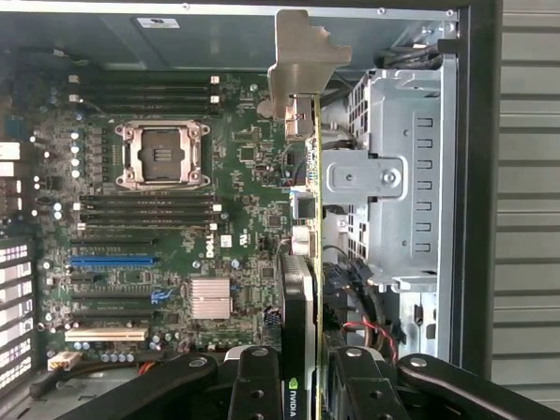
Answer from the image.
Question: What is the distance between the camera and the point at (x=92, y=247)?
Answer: The camera is separated from the point at (x=92, y=247) by 40.7 centimetres.

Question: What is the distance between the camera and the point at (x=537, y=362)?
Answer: The camera is separated from the point at (x=537, y=362) by 42.8 centimetres.

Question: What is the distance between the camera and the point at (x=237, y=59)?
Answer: The camera is separated from the point at (x=237, y=59) by 37.2 centimetres.

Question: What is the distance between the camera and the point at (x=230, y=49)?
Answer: The camera is separated from the point at (x=230, y=49) by 34.6 centimetres.

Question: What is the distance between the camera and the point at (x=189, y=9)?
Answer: The camera is separated from the point at (x=189, y=9) by 25.6 centimetres.

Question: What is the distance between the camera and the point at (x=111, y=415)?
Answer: The camera is separated from the point at (x=111, y=415) by 7.6 centimetres.

